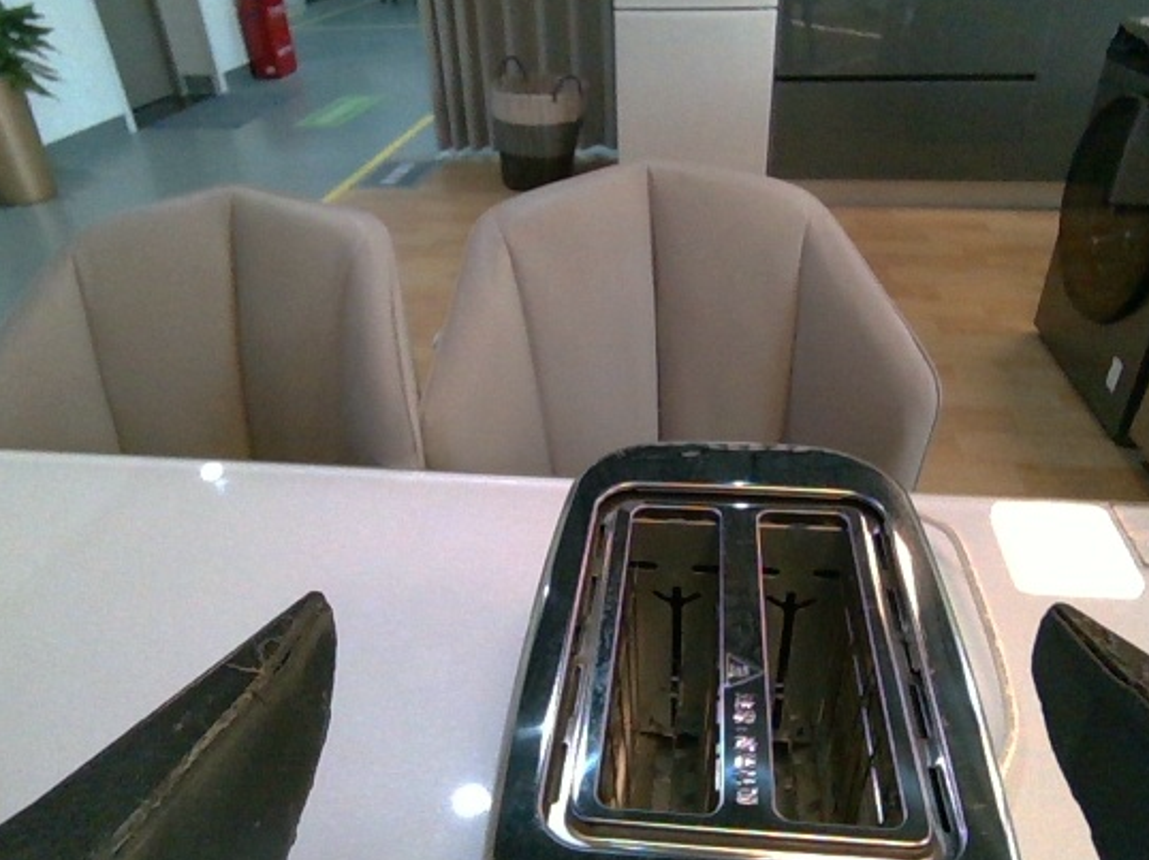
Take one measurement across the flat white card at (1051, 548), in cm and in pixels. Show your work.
Physical size ≈ 9.5 cm
Edge pixels: (1001, 547), (1131, 552)
Size in the image = sqrt((1131 - 1001)^2 + (552 - 547)^2) = 130 px
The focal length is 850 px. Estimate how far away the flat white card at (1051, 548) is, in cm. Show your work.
Distance = focal length * physical size / size in the image = 850 * 9.5 / 130 = 62.1 cm
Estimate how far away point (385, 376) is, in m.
0.771
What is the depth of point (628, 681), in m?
0.357
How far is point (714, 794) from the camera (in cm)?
25.4
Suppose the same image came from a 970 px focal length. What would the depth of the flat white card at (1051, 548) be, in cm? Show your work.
Distance = focal length * physical size / size in the image = 970 * 9.5 / 130 = 70.9 cm
